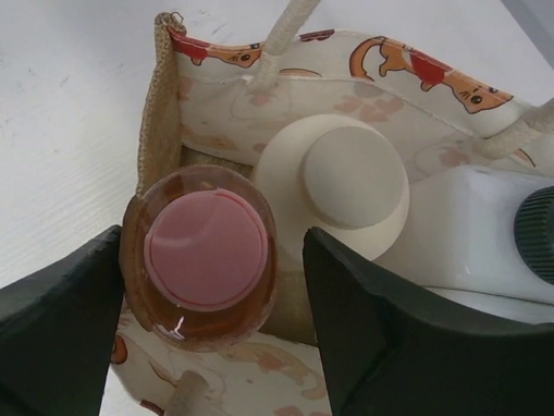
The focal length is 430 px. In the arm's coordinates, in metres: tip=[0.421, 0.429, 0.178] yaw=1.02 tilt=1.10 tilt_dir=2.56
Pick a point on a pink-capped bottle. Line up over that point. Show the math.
Pink-capped bottle: pixel (198, 257)
Spot straight below the gripper: (216, 235)
Gap right in the picture ≈ -0.006 m
Gap up in the picture ≈ -0.009 m
Picture right, in the arm's axes = (cos(yaw), sin(yaw)) = (cos(1.02), sin(1.02)) = (0.523, 0.852)
Picture up, in the arm's axes = (-sin(yaw), cos(yaw)) = (-0.852, 0.523)
Move = gap right * picture right + gap up * picture up = -0.006 * (0.523, 0.852) + (-0.009) * (-0.852, 0.523) = (0.005, -0.010) m
Target = tip + move = (0.421, 0.429) + (0.005, -0.010) = (0.426, 0.419) m
Distance to move = sqrt(0.005^2 + (-0.010)^2) = 0.011 m
Already lined up (within 0.02 m)? 0.011 < 0.02, so yes
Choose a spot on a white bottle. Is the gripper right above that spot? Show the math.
White bottle: pixel (481, 241)
Spot straight below the gripper: (216, 235)
Gap right in the picture ≈ 0.092 m
Gap up in the picture ≈ -0.002 m
Picture right, in the arm's axes = (cos(yaw), sin(yaw)) = (cos(1.02), sin(1.02)) = (0.523, 0.852)
Picture up, in the arm's axes = (-sin(yaw), cos(yaw)) = (-0.852, 0.523)
Move = gap right * picture right + gap up * picture up = 0.092 * (0.523, 0.852) + (-0.002) * (-0.852, 0.523) = (0.050, 0.077) m
Target = tip + move = (0.421, 0.429) + (0.050, 0.077) = (0.471, 0.506) m
Distance to move = sqrt(0.050^2 + 0.077^2) = 0.092 m
Lined up (within 0.02 m)? 0.092 >= 0.02, so no
